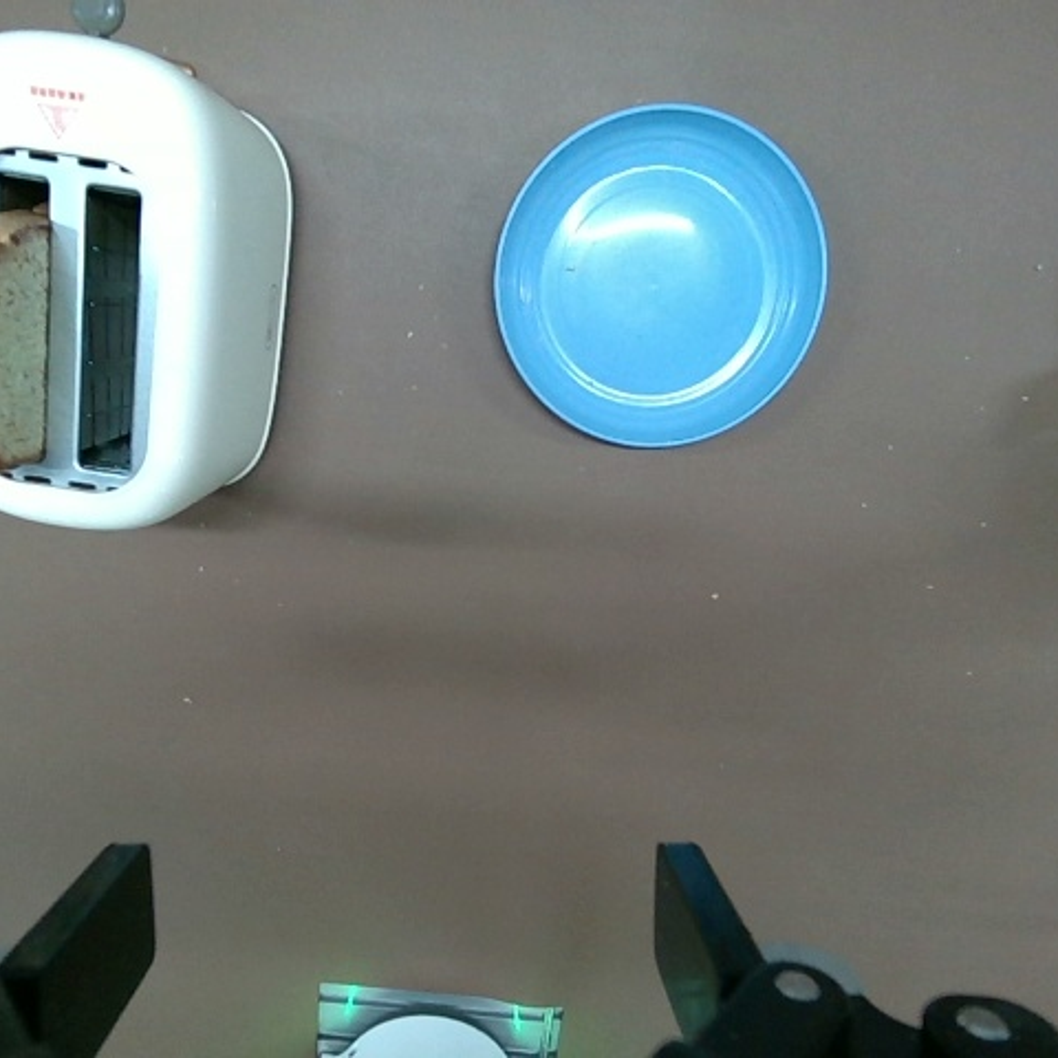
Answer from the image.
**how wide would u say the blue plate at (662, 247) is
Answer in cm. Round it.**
Approximately 20 cm.

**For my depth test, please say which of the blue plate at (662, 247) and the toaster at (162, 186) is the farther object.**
The blue plate.

